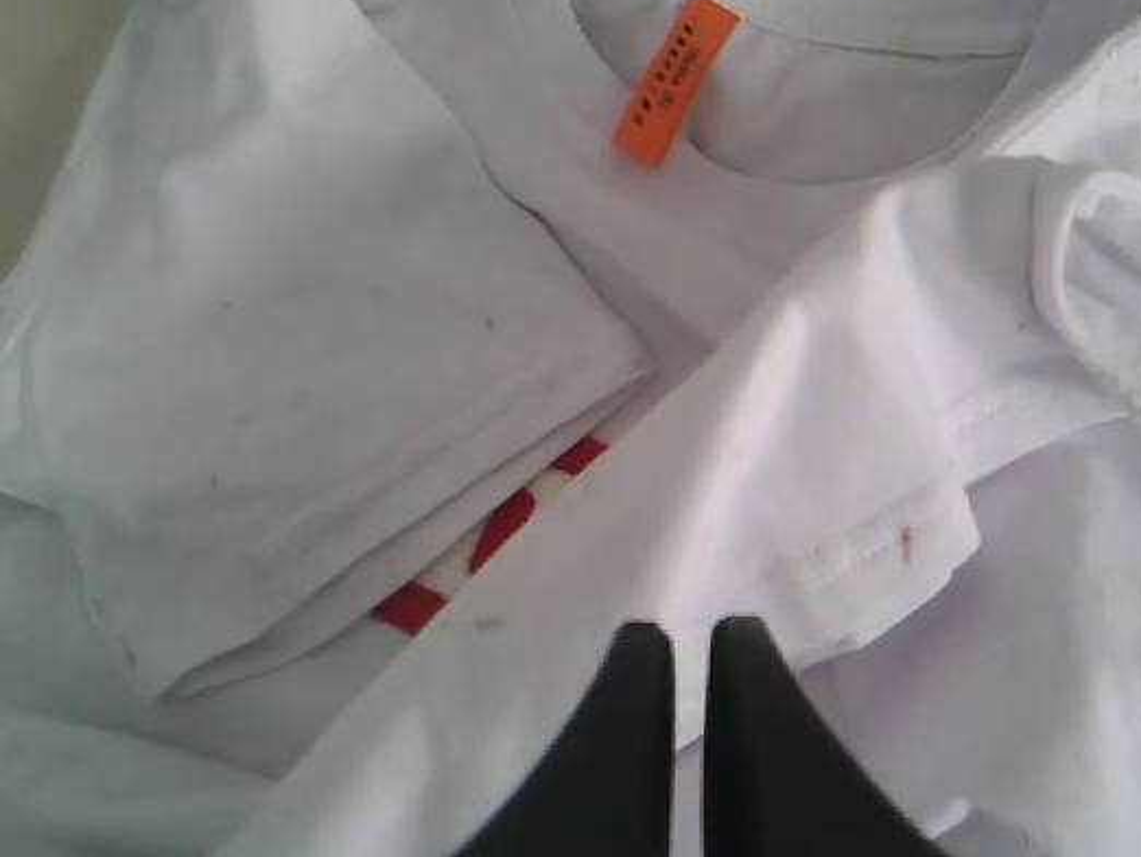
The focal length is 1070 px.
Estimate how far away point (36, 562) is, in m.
0.316
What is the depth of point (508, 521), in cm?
29.2
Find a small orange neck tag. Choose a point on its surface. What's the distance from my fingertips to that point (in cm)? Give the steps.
Where the fingertips would meet: pixel (691, 697), depth ≈ 12.0 cm
Small orange neck tag: pixel (652, 121), depth ≈ 28.6 cm
Forward = object depth - fingertip depth = 28.6 - 12.0 = 16.6 cm
Right of the fingertips ≈ -1.1 cm
Down from the fingertips ≈ -10.9 cm
Total distance = √(forward² + right² + down²) = √(16.6² + (-1.1)² + (-10.9)²) = 19.9 cm
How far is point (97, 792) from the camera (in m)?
0.301
